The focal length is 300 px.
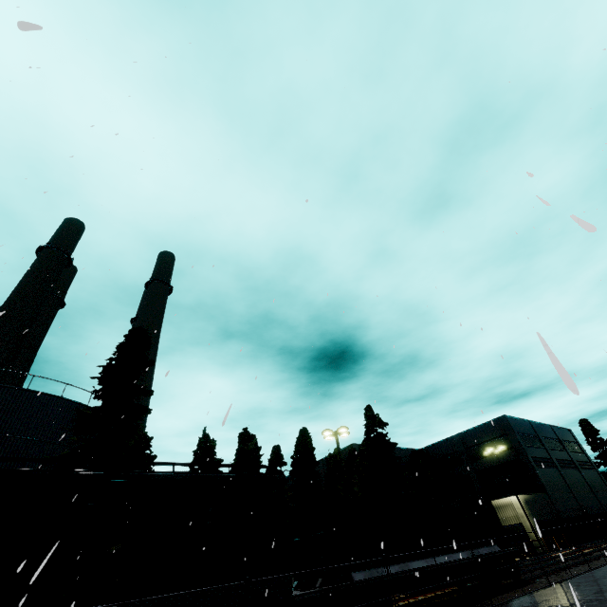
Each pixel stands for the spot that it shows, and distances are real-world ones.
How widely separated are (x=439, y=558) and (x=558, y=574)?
950 cm

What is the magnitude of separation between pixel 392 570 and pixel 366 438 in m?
20.5

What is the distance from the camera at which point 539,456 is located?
4331 centimetres

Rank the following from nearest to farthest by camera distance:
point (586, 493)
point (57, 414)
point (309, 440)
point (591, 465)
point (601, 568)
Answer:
point (601, 568) → point (57, 414) → point (309, 440) → point (586, 493) → point (591, 465)

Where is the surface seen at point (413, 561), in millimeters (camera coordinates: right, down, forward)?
(4636, 10937, 12844)

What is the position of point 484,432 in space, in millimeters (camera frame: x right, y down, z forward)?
(27608, 19637, 46375)

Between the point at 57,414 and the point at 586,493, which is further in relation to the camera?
the point at 586,493

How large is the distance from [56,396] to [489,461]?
53.2 m

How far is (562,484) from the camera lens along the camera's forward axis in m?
42.3

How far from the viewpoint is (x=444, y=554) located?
553 inches

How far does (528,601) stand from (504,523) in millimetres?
29984

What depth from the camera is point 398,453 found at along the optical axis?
166 feet

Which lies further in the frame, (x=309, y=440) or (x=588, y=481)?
(x=588, y=481)

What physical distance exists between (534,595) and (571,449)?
180ft

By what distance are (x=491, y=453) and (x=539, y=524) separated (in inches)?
444

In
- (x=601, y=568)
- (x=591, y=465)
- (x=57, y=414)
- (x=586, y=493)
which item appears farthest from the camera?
(x=591, y=465)

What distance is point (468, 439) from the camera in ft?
157

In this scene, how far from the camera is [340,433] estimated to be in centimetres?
2450

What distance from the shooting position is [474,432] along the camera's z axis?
47.5 m

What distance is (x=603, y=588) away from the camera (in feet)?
39.5

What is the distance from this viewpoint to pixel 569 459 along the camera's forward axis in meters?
48.7

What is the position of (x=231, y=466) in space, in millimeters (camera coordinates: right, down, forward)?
(-2658, 6038, 11266)
